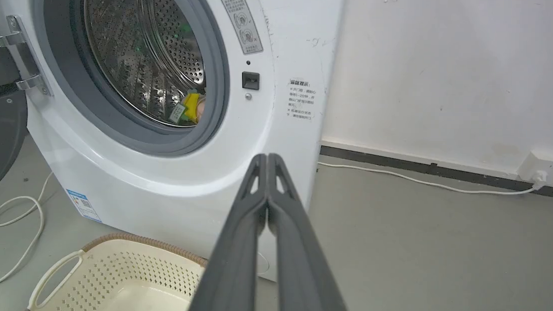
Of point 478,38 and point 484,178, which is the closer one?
point 478,38

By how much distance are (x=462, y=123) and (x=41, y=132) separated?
110.4cm

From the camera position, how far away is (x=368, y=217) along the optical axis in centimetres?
75.1

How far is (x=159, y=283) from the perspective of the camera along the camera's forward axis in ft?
1.779

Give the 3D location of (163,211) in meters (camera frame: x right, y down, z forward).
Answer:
(-0.241, 0.120, 0.511)

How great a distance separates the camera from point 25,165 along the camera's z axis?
85.8 cm

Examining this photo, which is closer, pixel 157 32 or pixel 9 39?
pixel 9 39

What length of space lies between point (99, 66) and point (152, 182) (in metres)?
0.255

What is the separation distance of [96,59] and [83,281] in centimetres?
44.3

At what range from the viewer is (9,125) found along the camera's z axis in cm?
38.6

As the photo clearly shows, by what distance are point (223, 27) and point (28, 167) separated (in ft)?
3.518

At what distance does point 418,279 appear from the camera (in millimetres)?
613

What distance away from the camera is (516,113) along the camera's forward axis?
716 millimetres

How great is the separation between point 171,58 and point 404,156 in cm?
80.4

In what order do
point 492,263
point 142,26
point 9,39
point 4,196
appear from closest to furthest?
point 9,39 → point 142,26 → point 492,263 → point 4,196

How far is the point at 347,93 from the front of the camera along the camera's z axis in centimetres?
81.0

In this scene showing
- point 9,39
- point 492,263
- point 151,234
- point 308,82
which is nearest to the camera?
point 308,82

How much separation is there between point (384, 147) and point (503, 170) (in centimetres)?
37.3

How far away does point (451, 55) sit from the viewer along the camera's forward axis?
674mm

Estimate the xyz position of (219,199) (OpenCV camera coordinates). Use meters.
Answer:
(-0.101, 0.077, 0.431)

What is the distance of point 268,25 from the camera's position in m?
0.246

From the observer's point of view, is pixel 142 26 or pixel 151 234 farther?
pixel 151 234

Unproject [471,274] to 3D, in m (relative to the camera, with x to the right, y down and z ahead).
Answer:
(0.482, 0.294, 0.626)
